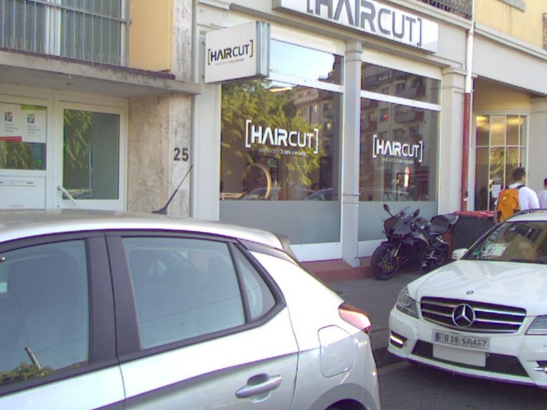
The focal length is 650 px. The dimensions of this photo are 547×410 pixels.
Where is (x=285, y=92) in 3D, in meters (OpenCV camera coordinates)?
(0.25, -2.67, 16.19)

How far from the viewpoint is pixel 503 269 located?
18.9 ft

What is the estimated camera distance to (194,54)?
7.90 meters

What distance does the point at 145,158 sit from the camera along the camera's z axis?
7.93 m

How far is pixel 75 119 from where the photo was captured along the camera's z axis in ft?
30.1

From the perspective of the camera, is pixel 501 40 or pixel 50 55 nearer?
pixel 50 55

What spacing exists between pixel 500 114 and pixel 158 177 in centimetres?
1272

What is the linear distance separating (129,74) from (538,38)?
11032mm

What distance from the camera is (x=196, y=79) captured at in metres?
7.63

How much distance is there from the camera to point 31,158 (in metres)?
7.20

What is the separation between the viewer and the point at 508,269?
226 inches

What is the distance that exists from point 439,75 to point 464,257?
265 inches

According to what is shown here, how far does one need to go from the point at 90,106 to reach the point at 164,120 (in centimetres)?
94

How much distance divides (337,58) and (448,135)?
10.3 ft

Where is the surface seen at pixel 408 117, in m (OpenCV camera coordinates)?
(2.97, -1.89, 14.93)

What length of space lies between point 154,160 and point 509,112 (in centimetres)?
1240

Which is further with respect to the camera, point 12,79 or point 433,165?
point 433,165

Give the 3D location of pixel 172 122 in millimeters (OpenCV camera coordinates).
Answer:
(-1212, -947, 7622)

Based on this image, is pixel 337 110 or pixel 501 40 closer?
pixel 337 110

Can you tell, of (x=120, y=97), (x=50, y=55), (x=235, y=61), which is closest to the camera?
(x=50, y=55)

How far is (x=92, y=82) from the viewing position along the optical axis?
722cm

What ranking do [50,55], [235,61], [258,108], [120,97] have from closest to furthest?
[50,55] < [235,61] < [120,97] < [258,108]

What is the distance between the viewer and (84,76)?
6798 millimetres
